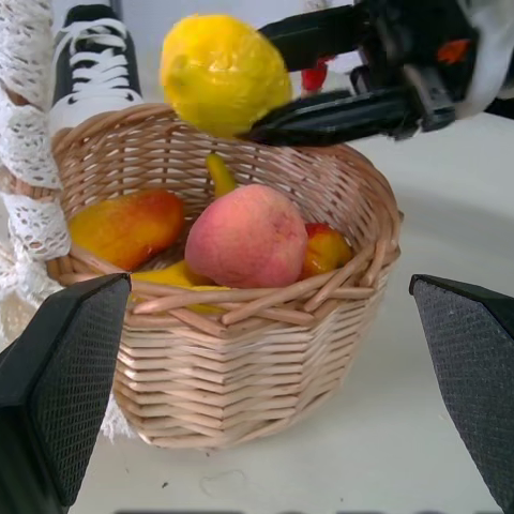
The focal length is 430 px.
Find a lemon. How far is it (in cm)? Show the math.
Position in the image: (224, 77)
Opposite edges: (171, 105), (265, 39)
Apparent size = sqrt((265 - 171)^2 + (105 - 39)^2) = 115 px
Physical size ≈ 4.5 cm
Distance from the camera = focal length * physical size / apparent size = 430 * 4.5 / 115 = 16.8 cm
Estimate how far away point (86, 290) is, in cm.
8.3
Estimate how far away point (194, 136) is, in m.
0.293
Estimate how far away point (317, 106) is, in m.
0.176
